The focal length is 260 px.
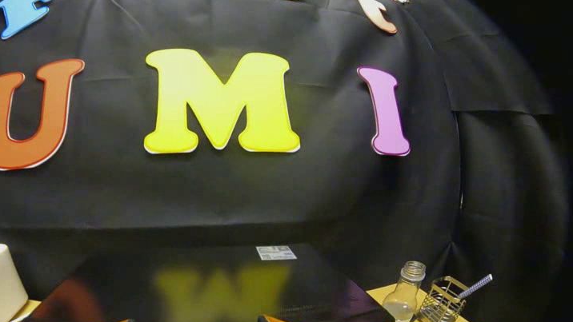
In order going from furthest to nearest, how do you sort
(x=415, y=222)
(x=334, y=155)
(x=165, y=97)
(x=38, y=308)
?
(x=415, y=222) > (x=334, y=155) > (x=165, y=97) > (x=38, y=308)

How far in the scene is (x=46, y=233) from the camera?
0.32 m

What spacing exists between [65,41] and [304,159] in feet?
2.22

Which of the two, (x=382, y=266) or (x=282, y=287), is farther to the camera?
(x=382, y=266)

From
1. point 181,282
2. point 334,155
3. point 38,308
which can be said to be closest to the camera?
point 38,308

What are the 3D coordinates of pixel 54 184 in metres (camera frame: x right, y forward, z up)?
(-0.452, 0.354, -0.027)

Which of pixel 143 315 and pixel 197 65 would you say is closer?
pixel 143 315

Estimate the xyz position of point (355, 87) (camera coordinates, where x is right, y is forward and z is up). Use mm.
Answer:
(201, 660, 230)

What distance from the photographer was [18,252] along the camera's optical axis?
0.28 meters

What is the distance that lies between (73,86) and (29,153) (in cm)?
19.6

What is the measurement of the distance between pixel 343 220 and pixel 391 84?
0.48 meters

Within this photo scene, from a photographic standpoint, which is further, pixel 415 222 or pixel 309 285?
pixel 415 222

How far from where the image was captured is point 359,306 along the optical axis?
0.588 ft

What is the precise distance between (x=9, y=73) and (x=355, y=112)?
87.8cm

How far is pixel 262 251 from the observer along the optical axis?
30.0 centimetres

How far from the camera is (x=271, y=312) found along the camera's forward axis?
0.16 metres

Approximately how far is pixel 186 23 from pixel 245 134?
368 mm

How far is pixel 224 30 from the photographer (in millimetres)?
569

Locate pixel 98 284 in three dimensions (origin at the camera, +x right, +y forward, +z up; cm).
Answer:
(-16.7, 16.0, -12.6)

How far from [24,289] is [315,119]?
0.80 metres

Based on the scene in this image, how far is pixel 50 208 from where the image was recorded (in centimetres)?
33.9

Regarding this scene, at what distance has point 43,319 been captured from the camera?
0.282 feet

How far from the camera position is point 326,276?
0.771 ft
